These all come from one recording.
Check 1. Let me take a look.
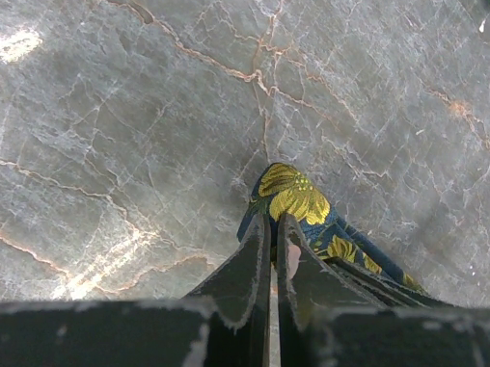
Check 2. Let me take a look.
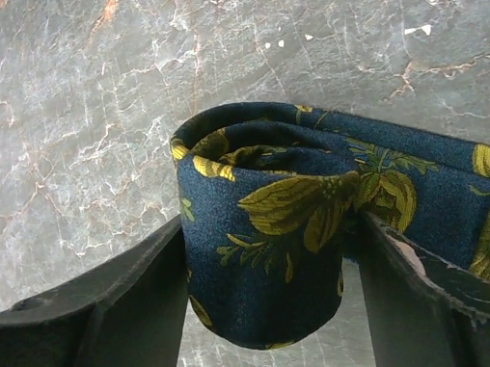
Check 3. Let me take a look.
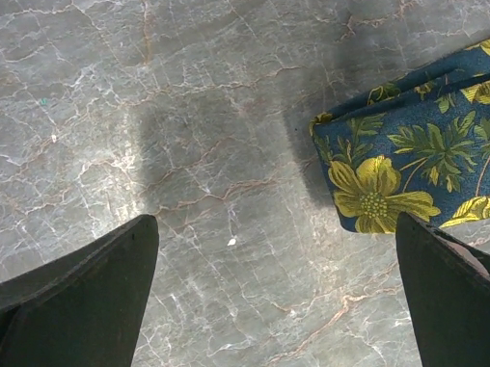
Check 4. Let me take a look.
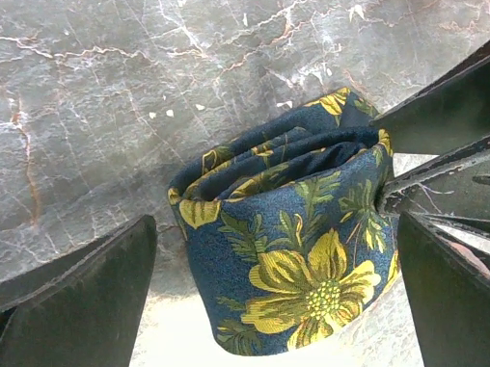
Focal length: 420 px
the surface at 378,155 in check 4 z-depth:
6 inches
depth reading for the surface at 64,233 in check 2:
12 inches
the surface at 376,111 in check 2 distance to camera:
6 inches
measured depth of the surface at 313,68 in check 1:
9 inches
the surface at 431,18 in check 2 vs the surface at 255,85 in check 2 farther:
The surface at 255,85 in check 2
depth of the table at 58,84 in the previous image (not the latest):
8 inches
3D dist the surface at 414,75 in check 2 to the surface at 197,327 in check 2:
6 inches
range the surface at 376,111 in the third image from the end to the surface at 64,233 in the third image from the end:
10 inches
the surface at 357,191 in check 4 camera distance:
6 inches
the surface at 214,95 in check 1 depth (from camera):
8 inches
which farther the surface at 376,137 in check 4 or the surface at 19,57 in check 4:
The surface at 376,137 in check 4
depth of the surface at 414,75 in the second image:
5 inches
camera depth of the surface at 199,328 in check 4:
7 inches
